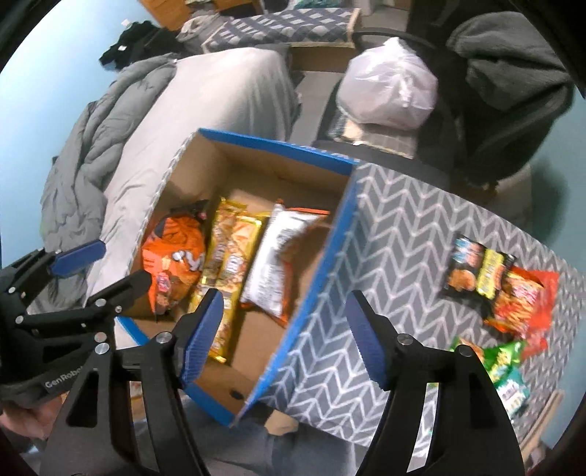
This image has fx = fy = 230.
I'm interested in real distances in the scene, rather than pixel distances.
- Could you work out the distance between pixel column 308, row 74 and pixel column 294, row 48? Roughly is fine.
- 22 cm.
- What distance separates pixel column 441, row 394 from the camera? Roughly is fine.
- 6 cm.
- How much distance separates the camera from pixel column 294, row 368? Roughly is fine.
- 26 cm.
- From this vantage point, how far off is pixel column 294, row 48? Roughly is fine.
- 101 cm.
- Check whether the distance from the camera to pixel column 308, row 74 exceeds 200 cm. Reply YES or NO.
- NO.
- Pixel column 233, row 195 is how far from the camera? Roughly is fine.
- 34 cm.
